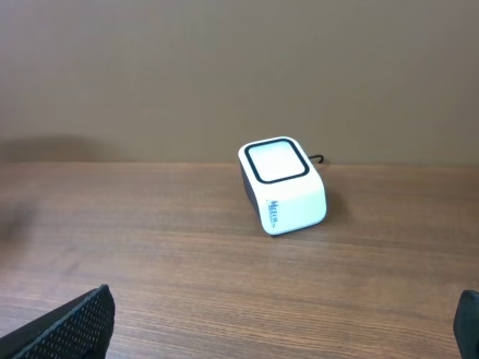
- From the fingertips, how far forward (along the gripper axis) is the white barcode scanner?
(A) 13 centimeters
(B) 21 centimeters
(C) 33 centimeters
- (C) 33 centimeters
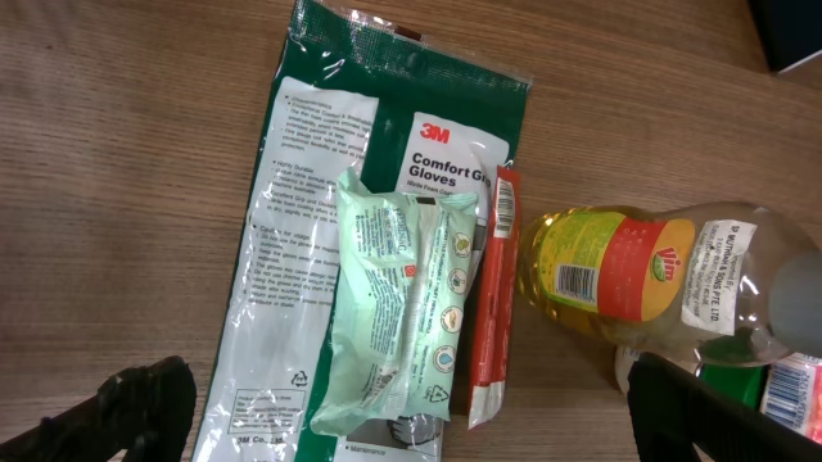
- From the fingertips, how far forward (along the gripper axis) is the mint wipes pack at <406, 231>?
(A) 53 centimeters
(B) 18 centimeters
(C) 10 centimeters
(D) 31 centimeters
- (C) 10 centimeters
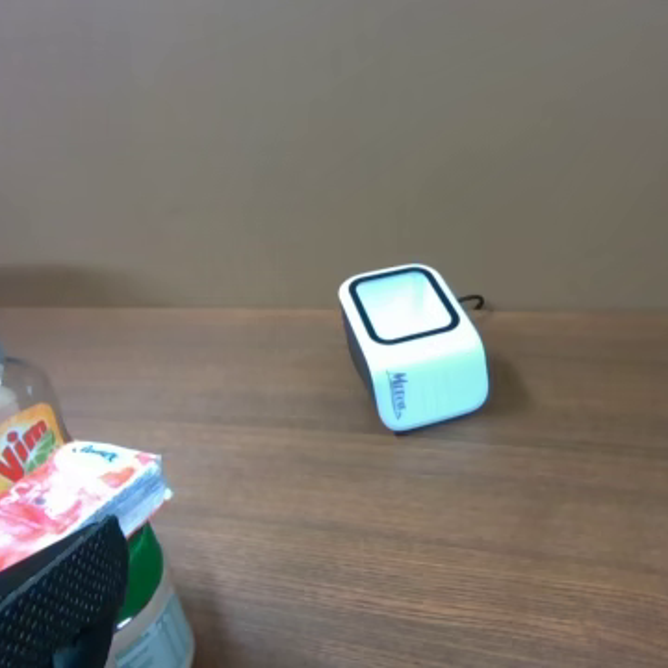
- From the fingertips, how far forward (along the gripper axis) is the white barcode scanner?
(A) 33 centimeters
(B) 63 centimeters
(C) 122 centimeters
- (A) 33 centimeters
